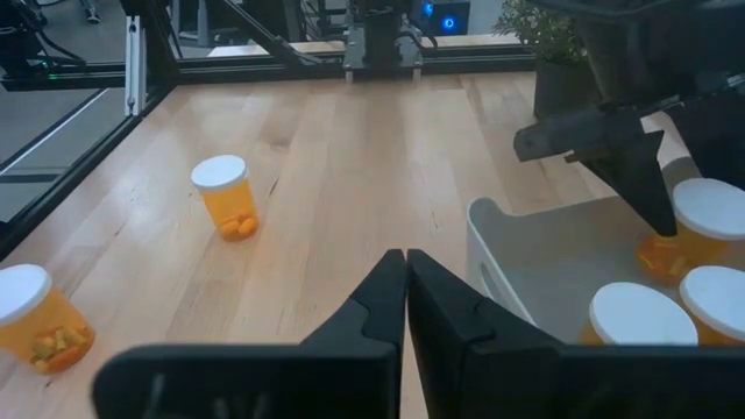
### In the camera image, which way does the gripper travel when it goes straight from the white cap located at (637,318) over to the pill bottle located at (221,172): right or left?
left

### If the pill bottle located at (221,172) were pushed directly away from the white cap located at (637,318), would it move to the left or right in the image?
left

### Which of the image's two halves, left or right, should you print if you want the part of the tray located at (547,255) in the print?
right

